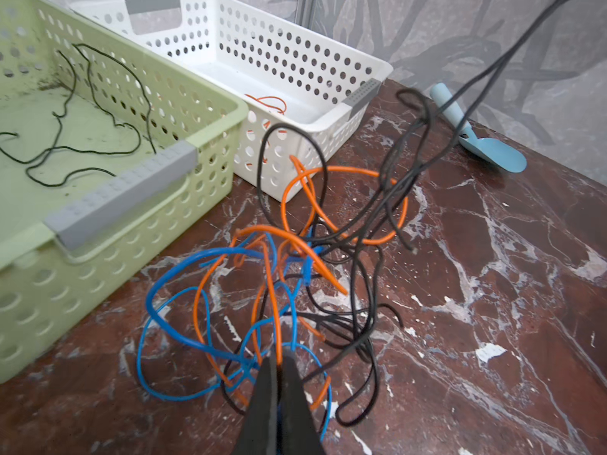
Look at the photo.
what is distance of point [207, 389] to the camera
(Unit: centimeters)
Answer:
Around 14.7 cm.
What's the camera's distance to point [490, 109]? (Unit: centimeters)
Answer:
53.6 cm, roughly.
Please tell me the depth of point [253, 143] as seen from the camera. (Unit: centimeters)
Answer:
It's roughly 22.1 cm from the lens.
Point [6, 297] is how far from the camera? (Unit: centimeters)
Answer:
10.0 cm.
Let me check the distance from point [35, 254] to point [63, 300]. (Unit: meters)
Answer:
I get 0.039 m.
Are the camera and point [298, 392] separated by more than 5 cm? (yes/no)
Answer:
Yes
